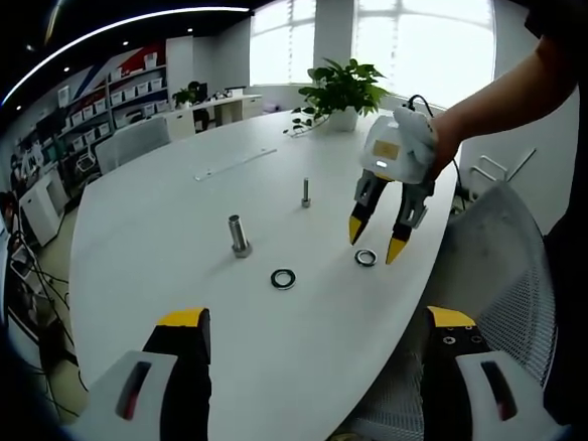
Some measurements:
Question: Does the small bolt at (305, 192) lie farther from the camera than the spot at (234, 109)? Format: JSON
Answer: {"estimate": false}

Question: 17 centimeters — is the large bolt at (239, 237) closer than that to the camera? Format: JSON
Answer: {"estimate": false}

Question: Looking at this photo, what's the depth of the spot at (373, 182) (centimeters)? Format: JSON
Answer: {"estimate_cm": 26.1}

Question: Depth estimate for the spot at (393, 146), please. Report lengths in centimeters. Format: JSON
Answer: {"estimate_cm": 17.3}

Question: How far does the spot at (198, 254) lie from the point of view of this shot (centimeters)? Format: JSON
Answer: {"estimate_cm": 32.4}

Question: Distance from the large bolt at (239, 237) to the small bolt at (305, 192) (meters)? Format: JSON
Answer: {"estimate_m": 0.173}

